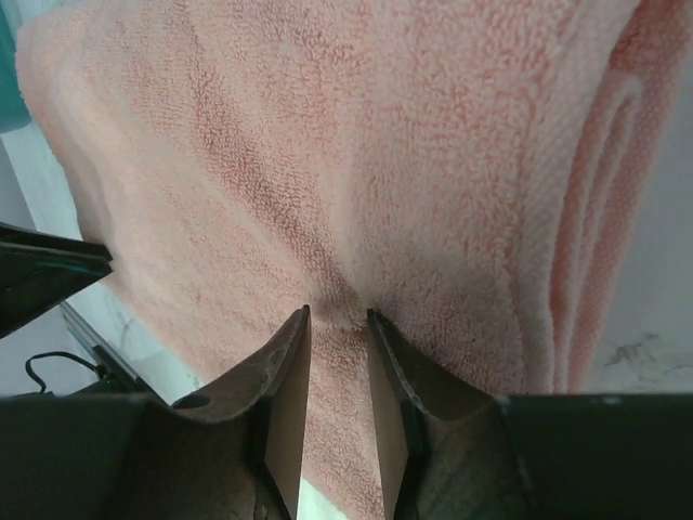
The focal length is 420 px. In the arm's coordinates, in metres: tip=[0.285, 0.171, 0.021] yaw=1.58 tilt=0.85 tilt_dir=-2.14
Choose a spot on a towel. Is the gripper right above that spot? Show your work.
Towel: at (434, 163)
Going straight down, the gripper lands at: (345, 316)
Error right in the image ≈ 0.035 m
Error up in the image ≈ 0.061 m
Image right, in the arm's axes = (cos(yaw), sin(yaw)) = (cos(1.58), sin(1.58)) = (-0.009, 1.000)
Image up, in the arm's axes = (-sin(yaw), cos(yaw)) = (-1.000, -0.009)
Move = error right × image right + error up × image up = 0.035 × (-0.009, 1.000) + 0.061 × (-1.000, -0.009) = (-0.061, 0.034) m
Goal = tip + move = (0.285, 0.171) + (-0.061, 0.034) = (0.224, 0.205) m
Length of the move = √((-0.061)² + 0.034²) = 0.070 m
Lined up (within 0.02 m)? 0.070 ≥ 0.02, so no
